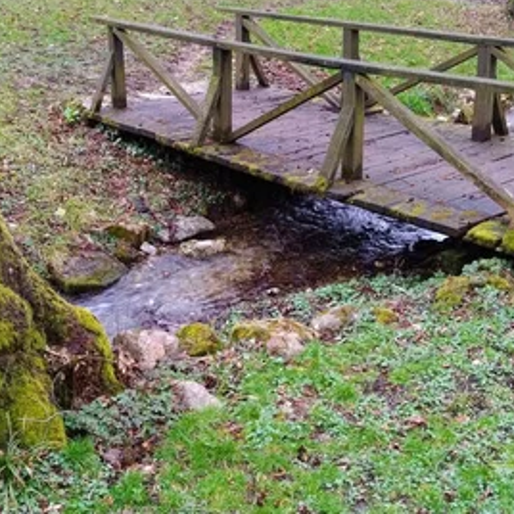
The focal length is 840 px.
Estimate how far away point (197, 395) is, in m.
4.289
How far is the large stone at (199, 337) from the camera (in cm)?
512.9
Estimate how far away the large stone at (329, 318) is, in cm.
527.9
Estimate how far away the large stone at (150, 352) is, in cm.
498.8
